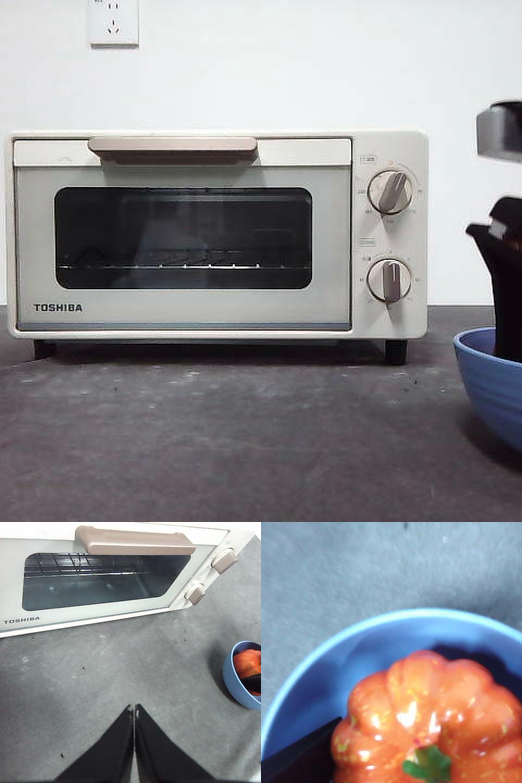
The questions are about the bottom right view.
<question>Which has the larger depth value, the bowl at (x=308, y=692) or the pumpkin at (x=430, y=727)?</question>
<answer>bowl</answer>
<question>Give an estimate of the distance between the pumpkin at (x=430, y=727) and the green stem at (x=428, y=764). Use mm. A rough figure will do.</question>
<answer>12</answer>
<question>How much is the width of the green stem at (x=428, y=764)? Use mm. A rough figure will do.</question>
<answer>14</answer>
<question>Checking: how far is the green stem at (x=428, y=764) from my camera right now? Use mm. A rough figure will do.</question>
<answer>88</answer>
